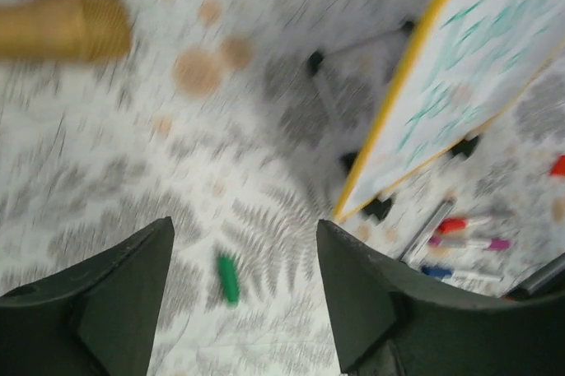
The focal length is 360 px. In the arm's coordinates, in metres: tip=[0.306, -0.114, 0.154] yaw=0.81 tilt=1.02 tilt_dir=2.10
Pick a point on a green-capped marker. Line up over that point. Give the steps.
Green-capped marker: at (226, 264)
Where the gripper would land: (169, 219)
Gap right in the image ≈ 0.046 m
Gap up in the image ≈ -0.036 m
Image right, in the arm's axes = (cos(yaw), sin(yaw)) = (cos(0.81), sin(0.81)) = (0.689, 0.724)
Image up, in the arm's axes = (-sin(yaw), cos(yaw)) = (-0.724, 0.689)
Move = gap right × image right + gap up × image up = 0.046 × (0.689, 0.724) + (-0.036) × (-0.724, 0.689) = (0.058, 0.009) m
New position = tip + move = (0.306, -0.114) + (0.058, 0.009) = (0.364, -0.105) m
Length of the move = √(0.058² + 0.009²) = 0.059 m
Lined up before the move (within 0.02 m)? 0.059 ≥ 0.02, so no
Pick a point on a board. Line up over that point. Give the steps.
Board: at (495, 25)
Where the gripper would land: (169, 219)
Gap right in the image ≈ 0.169 m
Gap up in the image ≈ 0.125 m
Image right, in the arm's axes = (cos(yaw), sin(yaw)) = (cos(0.81), sin(0.81)) = (0.689, 0.724)
Image up, in the arm's axes = (-sin(yaw), cos(yaw)) = (-0.724, 0.689)
Move = gap right × image right + gap up × image up = 0.169 × (0.689, 0.724) + 0.125 × (-0.724, 0.689) = (0.026, 0.208) m
New position = tip + move = (0.306, -0.114) + (0.026, 0.208) = (0.332, 0.094) m
Length of the move = √(0.026² + 0.208²) = 0.210 m
Lined up before the move (within 0.02 m)? 0.210 ≥ 0.02, so no
